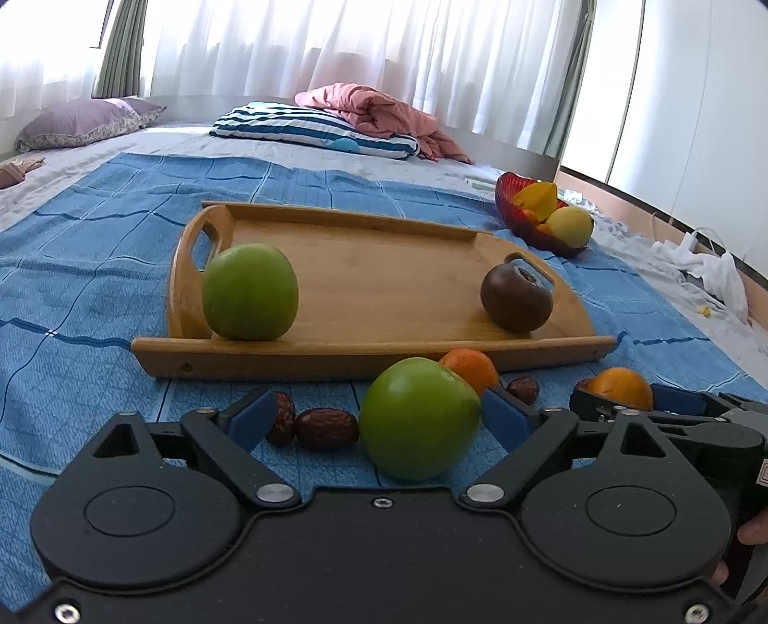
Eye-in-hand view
Prompt: Is the dark tomato more than 1 inch in width? True or false?
Response: true

Prompt: Depth estimate for the dark tomato, please. No need to be exact.
Response: Roughly 11 inches.

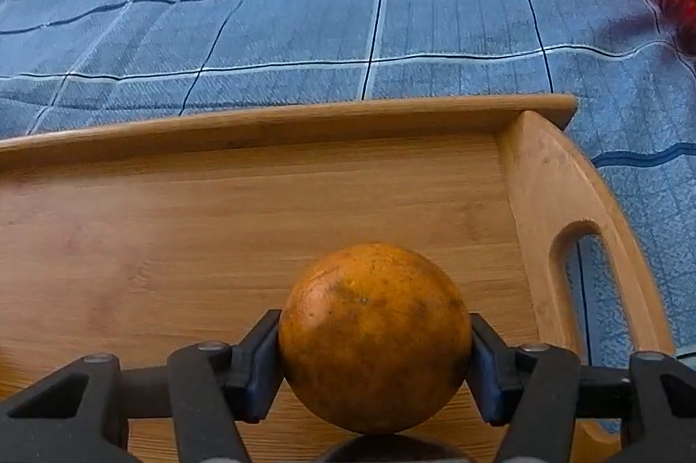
Prompt: Is the orange more than 1 inch in width? True or false?
Response: true

Prompt: Depth estimate for the orange, please. No need to be exact.
Response: Roughly 4 inches.

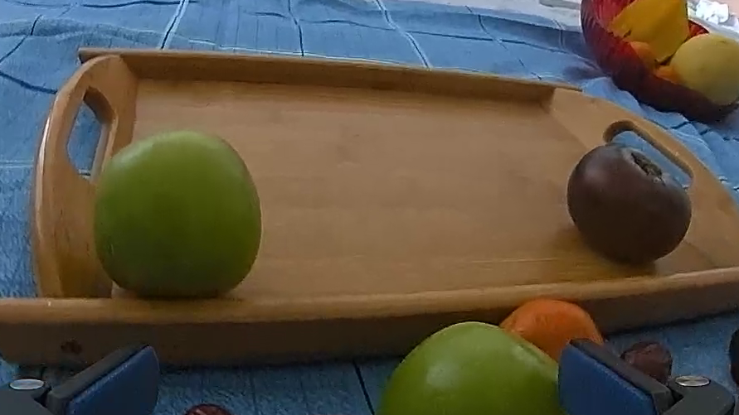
Prompt: Is the green apple more than 4 inches in width? True or false?
Response: false

Prompt: Depth estimate for the dark persimmon, please. No need to be exact.
Response: Roughly 11 inches.

